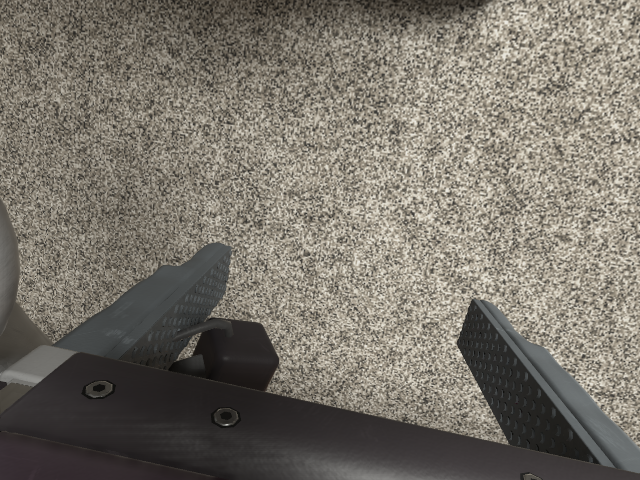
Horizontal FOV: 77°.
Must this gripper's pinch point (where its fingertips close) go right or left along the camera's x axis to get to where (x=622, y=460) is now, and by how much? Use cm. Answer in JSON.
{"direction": "right", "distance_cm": 5.6}

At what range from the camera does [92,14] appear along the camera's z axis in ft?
2.837

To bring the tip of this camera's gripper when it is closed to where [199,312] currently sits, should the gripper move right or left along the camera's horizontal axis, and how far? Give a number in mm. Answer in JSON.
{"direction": "left", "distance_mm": 56}

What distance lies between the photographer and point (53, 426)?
0.183 feet

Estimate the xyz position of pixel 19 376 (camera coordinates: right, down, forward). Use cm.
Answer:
(-5.7, 2.6, 7.7)

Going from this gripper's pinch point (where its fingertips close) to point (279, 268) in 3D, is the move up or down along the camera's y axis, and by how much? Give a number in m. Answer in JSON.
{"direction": "down", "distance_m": 0.039}

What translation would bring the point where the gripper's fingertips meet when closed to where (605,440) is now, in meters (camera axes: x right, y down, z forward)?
(0.057, 0.022, -0.087)

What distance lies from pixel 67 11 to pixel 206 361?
1040 mm

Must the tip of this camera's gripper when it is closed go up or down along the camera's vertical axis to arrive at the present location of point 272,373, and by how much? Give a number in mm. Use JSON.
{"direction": "down", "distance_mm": 22}

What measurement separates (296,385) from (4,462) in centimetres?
98.3

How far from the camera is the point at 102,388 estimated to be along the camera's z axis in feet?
0.211

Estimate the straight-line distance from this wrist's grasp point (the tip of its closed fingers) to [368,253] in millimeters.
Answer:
699

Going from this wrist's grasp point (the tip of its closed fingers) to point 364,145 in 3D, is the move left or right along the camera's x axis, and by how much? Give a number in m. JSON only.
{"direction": "right", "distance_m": 0.080}

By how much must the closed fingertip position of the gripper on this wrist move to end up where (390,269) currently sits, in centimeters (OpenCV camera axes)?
(14.1, 3.9, 69.3)

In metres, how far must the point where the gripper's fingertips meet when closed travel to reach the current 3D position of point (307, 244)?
0.713

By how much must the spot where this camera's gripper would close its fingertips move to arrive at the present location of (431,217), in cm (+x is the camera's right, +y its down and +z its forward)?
(22.0, -7.2, 65.5)

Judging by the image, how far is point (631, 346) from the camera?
32.56 inches

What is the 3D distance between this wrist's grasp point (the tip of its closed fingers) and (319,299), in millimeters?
743

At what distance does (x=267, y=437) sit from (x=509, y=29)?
875 mm

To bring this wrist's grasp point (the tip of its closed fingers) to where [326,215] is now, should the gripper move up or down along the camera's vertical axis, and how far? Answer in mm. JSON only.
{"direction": "up", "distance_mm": 79}
